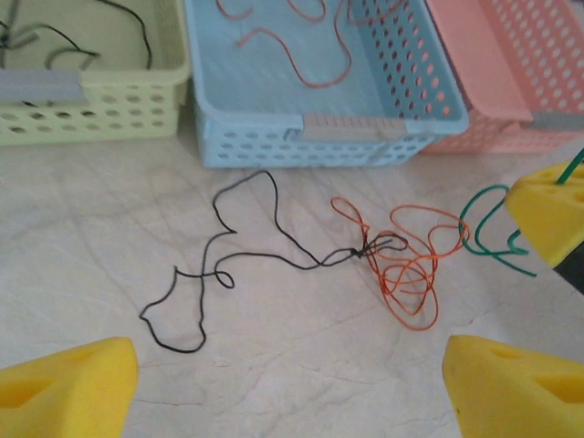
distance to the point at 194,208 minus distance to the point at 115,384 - 192 millimeters
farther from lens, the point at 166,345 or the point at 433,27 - the point at 433,27
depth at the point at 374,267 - 302 millimeters
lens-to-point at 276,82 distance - 338 millimeters
